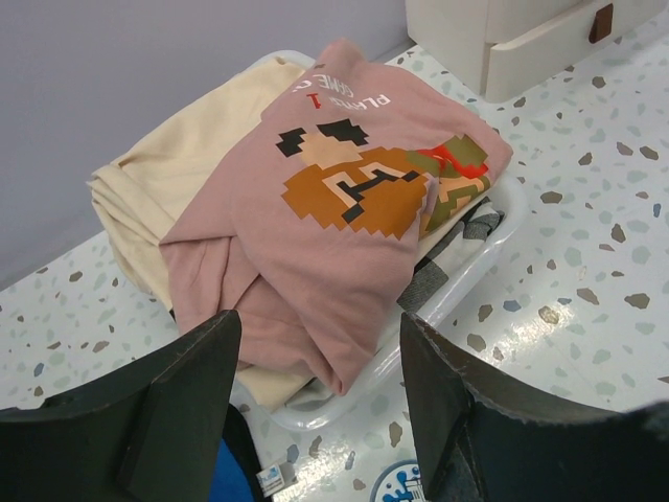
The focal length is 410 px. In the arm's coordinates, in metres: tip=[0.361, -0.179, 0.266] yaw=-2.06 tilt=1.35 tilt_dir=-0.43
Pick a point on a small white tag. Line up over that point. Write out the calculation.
Small white tag: pixel (270, 478)
Spot straight below the gripper: (398, 412)
Offset right in the image ≈ -0.115 m
Offset up in the image ≈ -0.054 m
Image right, in the arm's axes = (cos(yaw), sin(yaw)) = (cos(-2.06), sin(-2.06)) = (-0.470, -0.883)
Image up, in the arm's axes = (-sin(yaw), cos(yaw)) = (0.883, -0.470)
Move = offset right × image right + offset up × image up = -0.115 × (-0.470, -0.883) + (-0.054) × (0.883, -0.470) = (0.006, 0.127) m
Target = tip + move = (0.361, -0.179) + (0.006, 0.127) = (0.367, -0.052) m
Distance to move = √(0.006² + 0.127²) = 0.127 m
Lined up to begin with (within 0.02 m)? 0.127 ≥ 0.02, so no
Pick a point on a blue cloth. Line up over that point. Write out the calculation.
Blue cloth: pixel (231, 486)
Spot straight below the gripper: (398, 412)
Offset right in the image ≈ -0.151 m
Offset up in the image ≈ -0.060 m
Image right, in the arm's axes = (cos(yaw), sin(yaw)) = (cos(-2.06), sin(-2.06)) = (-0.470, -0.883)
Image up, in the arm's axes = (-sin(yaw), cos(yaw)) = (0.883, -0.470)
Move = offset right × image right + offset up × image up = -0.151 × (-0.470, -0.883) + (-0.060) × (0.883, -0.470) = (0.018, 0.162) m
Target = tip + move = (0.361, -0.179) + (0.018, 0.162) = (0.379, -0.017) m
Distance to move = √(0.018² + 0.162²) = 0.163 m
Lined up to begin with (within 0.02 m)? 0.163 ≥ 0.02, so no
